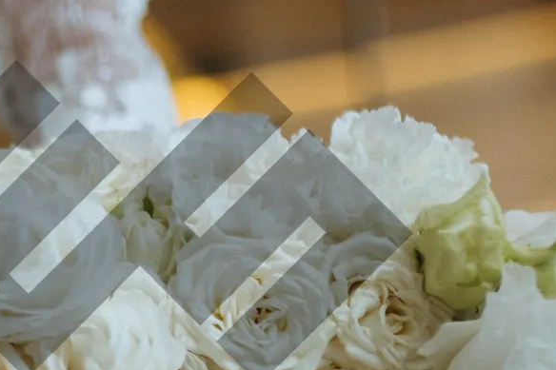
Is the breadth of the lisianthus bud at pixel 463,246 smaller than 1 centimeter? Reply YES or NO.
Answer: NO
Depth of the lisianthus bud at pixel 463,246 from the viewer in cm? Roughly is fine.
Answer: 52
